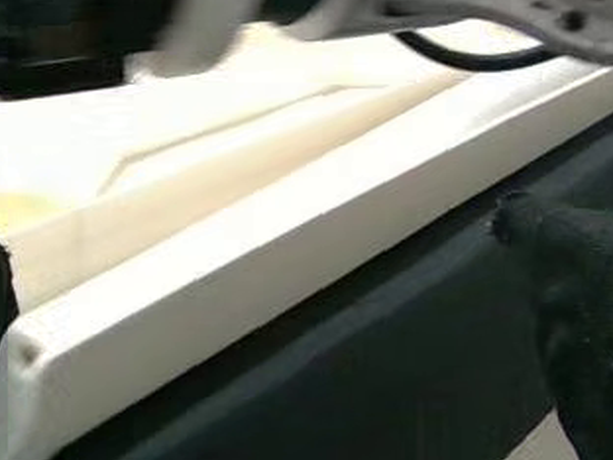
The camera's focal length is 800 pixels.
- the spot at pixel [558, 254] z-depth: 0.097 m
- the spot at pixel [374, 266]/the spot at pixel [572, 223] closer to camera: the spot at pixel [572, 223]
- the spot at pixel [439, 435]/the spot at pixel [586, 132] farther from lens: the spot at pixel [586, 132]
